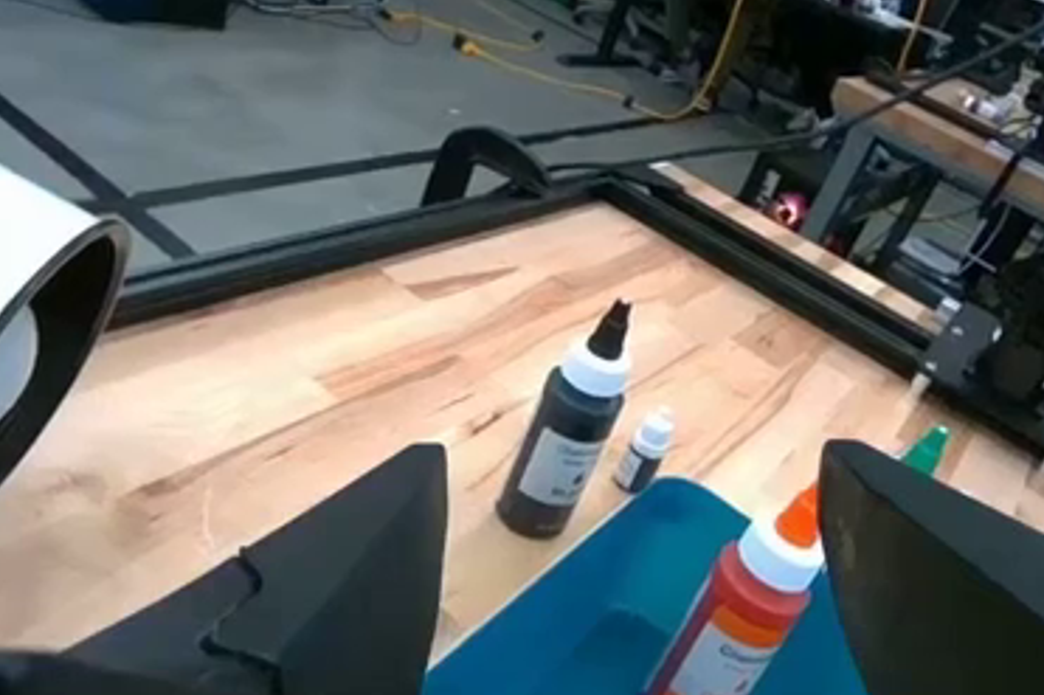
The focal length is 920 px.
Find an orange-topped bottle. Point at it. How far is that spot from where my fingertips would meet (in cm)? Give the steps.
Where the fingertips would meet: at (642, 488), depth: about 11.0 cm
Orange-topped bottle: at (749, 603), depth: about 31.0 cm
Forward = object depth - fingertip depth = 31.0 - 11.0 = 20.0 cm
Right of the fingertips: about 5.5 cm
Down from the fingertips: about 7.4 cm
Total distance = sqrt(forward^2 + right^2 + down^2) = sqrt(20.0^2 + 5.5^2 + 7.4^2) = 22.0 cm
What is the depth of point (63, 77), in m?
2.71
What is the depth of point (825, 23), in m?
4.22
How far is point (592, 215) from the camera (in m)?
0.78
